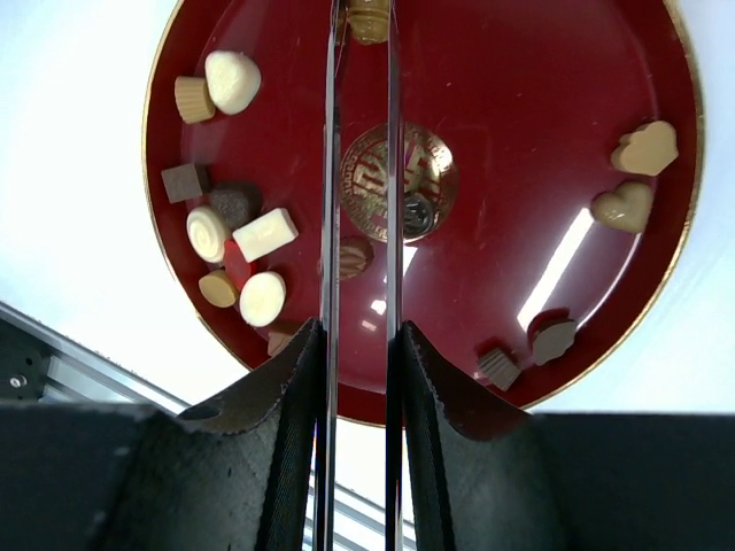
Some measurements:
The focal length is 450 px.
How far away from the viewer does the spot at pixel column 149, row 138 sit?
26.4 centimetres.
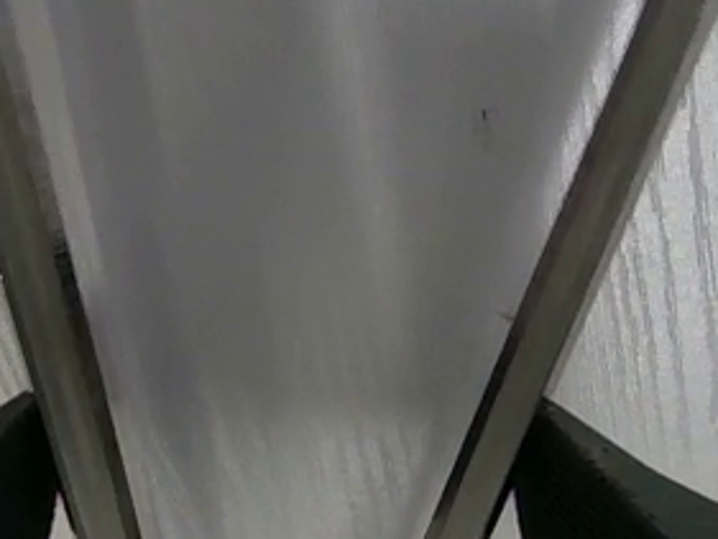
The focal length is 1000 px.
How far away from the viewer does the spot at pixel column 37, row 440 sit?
13.3 centimetres.
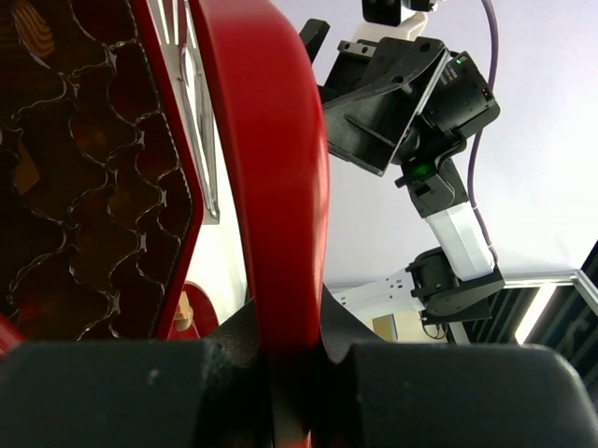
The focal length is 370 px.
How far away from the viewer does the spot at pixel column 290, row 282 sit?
6.3 centimetres.
